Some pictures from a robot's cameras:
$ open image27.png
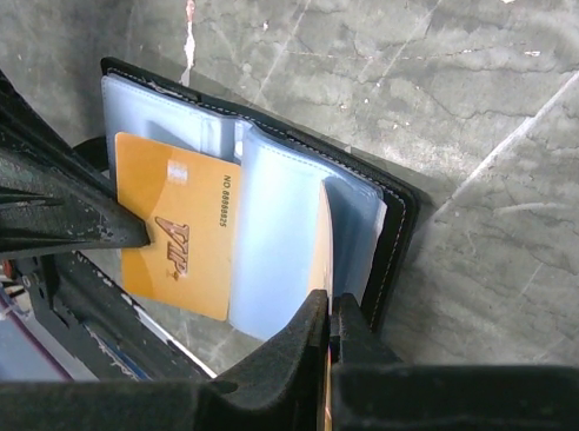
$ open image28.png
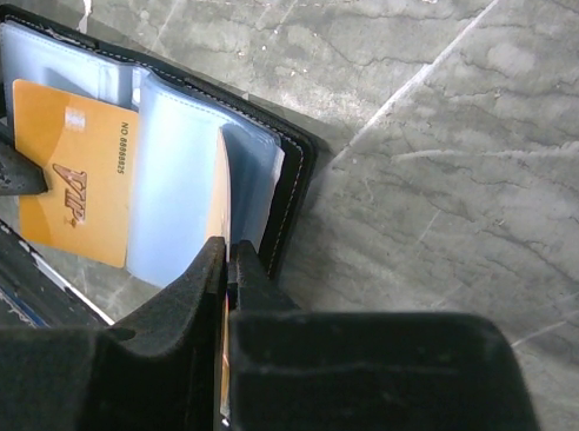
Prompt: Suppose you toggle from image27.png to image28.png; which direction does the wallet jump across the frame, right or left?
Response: left

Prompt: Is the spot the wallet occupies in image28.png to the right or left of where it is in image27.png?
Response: left

